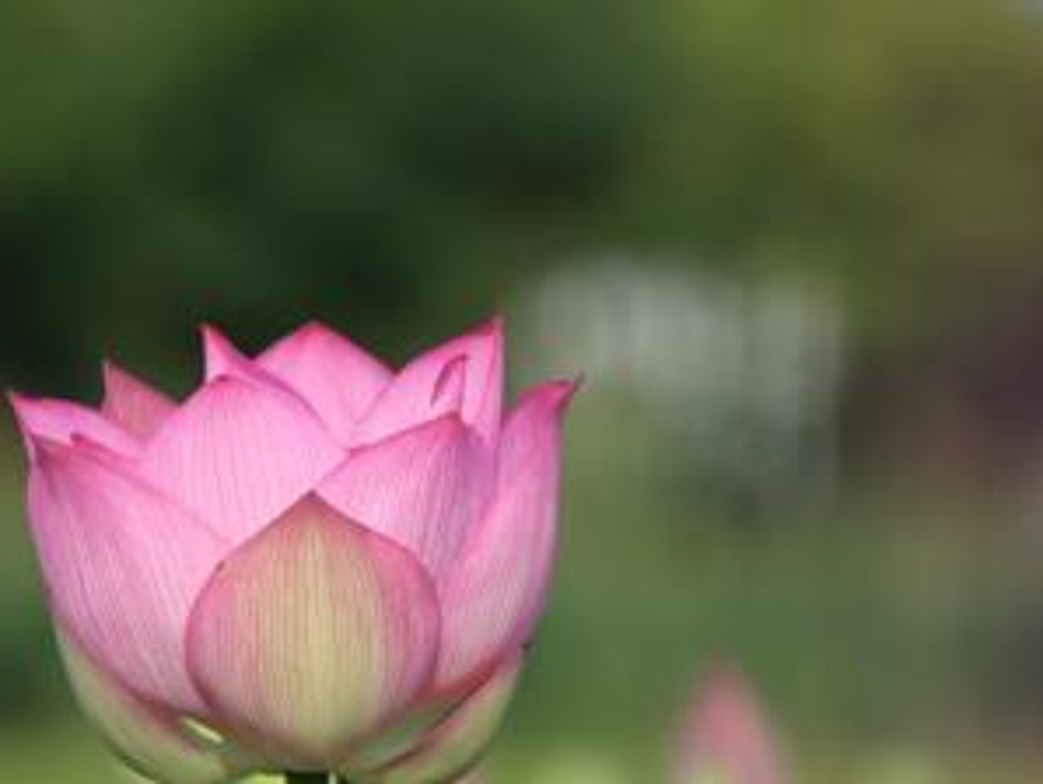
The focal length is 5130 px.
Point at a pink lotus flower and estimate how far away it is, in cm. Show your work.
Location: (302, 554)
Opposite edges: (50, 582), (554, 533)
Apparent size = √((554 − 50)² + (582 − 533)²) = 506 px
True size ≈ 14.9 cm
Depth = focal length × true size / apparent size = 5130 × 14.9 / 506 = 151.1 cm
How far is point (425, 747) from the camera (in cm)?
152.8
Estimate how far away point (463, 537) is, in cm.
151.9
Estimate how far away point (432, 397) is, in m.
1.54
